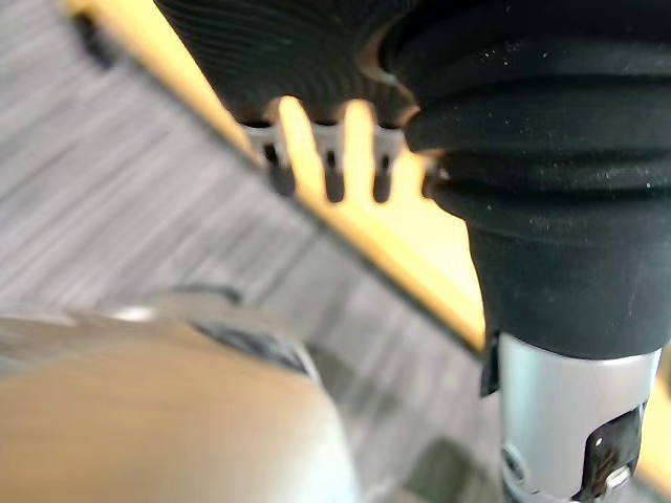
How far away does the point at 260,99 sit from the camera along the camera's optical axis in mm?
96

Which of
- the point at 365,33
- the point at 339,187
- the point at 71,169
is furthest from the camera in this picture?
the point at 71,169

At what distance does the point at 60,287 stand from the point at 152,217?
15.8 centimetres

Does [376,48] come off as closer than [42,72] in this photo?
Yes

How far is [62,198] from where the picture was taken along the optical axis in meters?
0.480

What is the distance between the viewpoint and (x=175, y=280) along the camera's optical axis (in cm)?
50.8

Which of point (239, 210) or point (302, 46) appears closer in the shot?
point (302, 46)

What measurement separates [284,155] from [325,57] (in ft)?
0.223

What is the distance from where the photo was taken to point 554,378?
8.1cm

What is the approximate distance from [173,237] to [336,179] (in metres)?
0.459

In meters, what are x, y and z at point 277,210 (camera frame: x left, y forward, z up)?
(0.128, 0.593, 0.093)

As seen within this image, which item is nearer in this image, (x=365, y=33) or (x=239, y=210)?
(x=365, y=33)

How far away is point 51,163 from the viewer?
0.485 meters

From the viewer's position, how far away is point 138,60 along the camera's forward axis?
565mm

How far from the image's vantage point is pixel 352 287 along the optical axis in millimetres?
607

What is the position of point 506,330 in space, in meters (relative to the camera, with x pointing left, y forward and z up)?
(-0.042, 0.083, -0.018)

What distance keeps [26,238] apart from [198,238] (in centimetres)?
22.6

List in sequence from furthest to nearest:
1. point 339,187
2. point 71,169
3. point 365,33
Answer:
1. point 71,169
2. point 339,187
3. point 365,33

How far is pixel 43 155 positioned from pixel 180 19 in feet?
1.974

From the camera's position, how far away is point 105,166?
510mm

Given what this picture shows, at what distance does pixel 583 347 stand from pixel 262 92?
106 millimetres

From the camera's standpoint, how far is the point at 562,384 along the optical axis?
0.080 m

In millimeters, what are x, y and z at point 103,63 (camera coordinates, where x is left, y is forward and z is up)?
(415, 543, 336)
